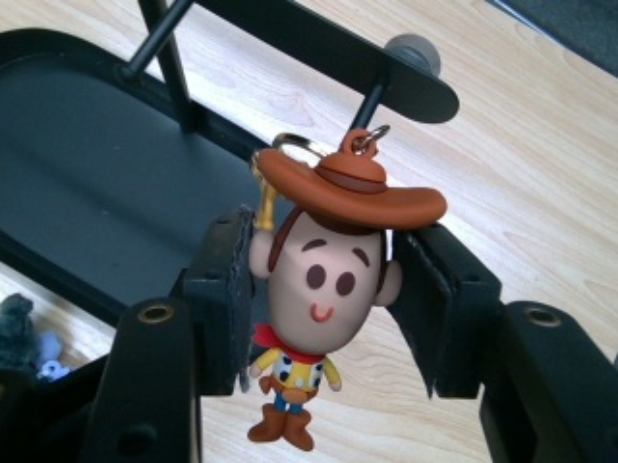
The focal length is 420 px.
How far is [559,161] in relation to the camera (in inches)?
13.82

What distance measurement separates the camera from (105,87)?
0.988 feet

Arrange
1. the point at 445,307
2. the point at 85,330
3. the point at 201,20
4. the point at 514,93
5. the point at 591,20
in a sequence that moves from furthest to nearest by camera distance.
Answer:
the point at 591,20 > the point at 514,93 > the point at 201,20 > the point at 85,330 > the point at 445,307

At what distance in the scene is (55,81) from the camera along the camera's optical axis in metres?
0.30

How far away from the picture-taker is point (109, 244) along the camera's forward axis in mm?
288

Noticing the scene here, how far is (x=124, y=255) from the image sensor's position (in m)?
0.29

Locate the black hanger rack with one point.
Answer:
[335,53]

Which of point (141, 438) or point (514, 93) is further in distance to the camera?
point (514, 93)

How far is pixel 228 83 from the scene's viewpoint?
0.32 meters

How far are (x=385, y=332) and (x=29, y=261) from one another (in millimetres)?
256

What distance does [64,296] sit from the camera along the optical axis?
275mm

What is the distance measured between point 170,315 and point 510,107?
358 millimetres

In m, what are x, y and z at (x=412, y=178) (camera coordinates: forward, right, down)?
(0.330, 0.080, -0.041)

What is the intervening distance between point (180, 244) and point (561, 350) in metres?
0.27

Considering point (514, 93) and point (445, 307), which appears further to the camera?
point (514, 93)

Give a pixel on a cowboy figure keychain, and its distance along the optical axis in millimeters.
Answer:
(319, 290), 87 millimeters

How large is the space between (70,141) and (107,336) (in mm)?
142

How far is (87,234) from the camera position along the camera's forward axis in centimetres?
28.7

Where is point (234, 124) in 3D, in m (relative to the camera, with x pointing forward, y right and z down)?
(0.301, -0.054, -0.077)
